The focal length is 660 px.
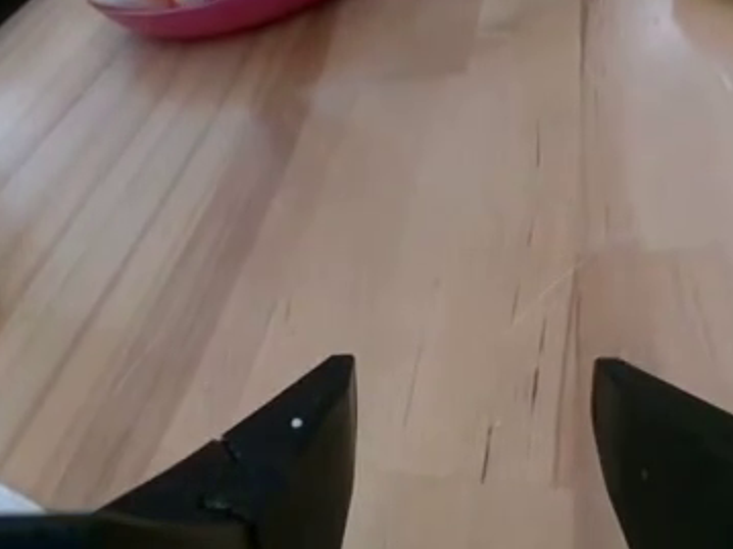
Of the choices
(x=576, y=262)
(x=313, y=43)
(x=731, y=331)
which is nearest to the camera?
(x=731, y=331)

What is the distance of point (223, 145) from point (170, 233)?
0.169 feet

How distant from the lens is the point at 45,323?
0.237 meters

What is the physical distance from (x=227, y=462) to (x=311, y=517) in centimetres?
1.4

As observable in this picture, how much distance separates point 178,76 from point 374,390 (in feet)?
0.750

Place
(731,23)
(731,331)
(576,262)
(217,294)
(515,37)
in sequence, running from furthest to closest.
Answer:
(515,37) > (731,23) > (217,294) > (576,262) > (731,331)

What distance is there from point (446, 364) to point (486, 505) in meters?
0.041

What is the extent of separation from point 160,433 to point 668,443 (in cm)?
15.0

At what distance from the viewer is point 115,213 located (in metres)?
0.272

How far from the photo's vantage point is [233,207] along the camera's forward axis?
0.832 ft

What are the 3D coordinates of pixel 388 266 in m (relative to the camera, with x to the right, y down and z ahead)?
(0.008, -0.003, 0.210)

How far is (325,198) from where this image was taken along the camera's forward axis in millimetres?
242

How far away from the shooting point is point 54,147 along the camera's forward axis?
325 millimetres

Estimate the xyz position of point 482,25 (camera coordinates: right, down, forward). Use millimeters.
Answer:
(53, -112, 295)

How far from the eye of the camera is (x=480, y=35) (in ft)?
0.951

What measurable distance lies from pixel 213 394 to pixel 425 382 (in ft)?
0.205

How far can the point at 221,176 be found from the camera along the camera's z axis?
270 mm

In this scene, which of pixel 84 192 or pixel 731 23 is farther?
pixel 84 192

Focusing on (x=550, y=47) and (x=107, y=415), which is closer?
(x=107, y=415)

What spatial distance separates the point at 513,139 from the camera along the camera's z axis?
235mm

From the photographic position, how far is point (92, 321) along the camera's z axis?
0.758 feet

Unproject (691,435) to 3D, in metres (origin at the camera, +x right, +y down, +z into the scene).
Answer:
(0.037, 0.018, 0.072)

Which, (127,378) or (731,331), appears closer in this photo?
(731,331)
